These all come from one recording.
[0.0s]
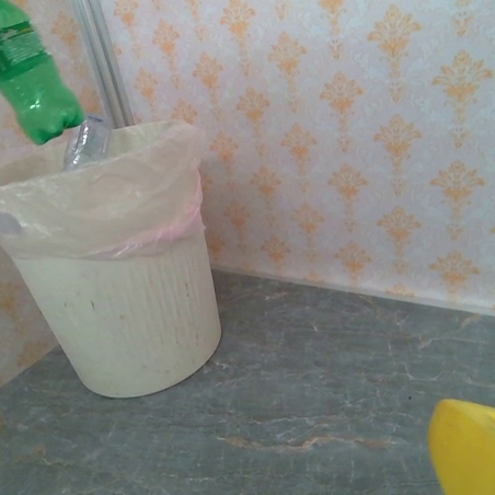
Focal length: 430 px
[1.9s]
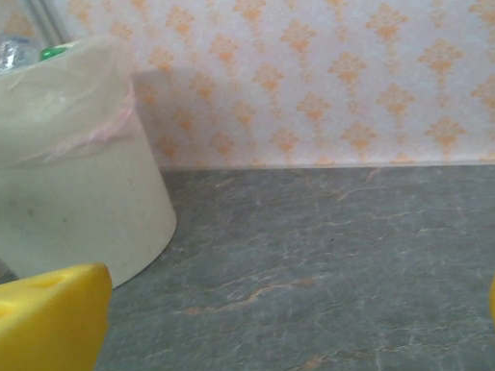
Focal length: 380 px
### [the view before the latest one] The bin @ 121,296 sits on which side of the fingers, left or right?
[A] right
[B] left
B

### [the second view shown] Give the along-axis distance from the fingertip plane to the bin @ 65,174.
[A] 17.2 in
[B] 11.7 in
B

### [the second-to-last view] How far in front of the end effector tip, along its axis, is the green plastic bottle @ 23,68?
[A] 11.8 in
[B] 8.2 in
A

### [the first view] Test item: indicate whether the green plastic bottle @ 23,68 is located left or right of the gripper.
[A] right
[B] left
B

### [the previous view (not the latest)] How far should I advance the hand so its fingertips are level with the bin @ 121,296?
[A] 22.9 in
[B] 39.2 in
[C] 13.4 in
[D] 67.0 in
C

